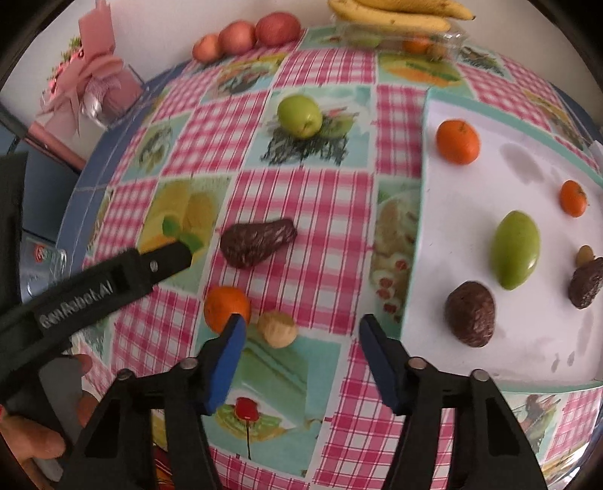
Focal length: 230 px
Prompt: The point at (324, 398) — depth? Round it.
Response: 0.14 m

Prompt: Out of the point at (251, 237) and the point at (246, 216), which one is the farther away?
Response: the point at (246, 216)

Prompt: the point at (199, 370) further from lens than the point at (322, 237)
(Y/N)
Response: N

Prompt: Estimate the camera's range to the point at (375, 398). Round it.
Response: 0.13 m

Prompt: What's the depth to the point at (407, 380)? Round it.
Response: 0.07 m

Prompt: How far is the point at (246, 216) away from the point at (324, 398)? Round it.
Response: 0.15 m

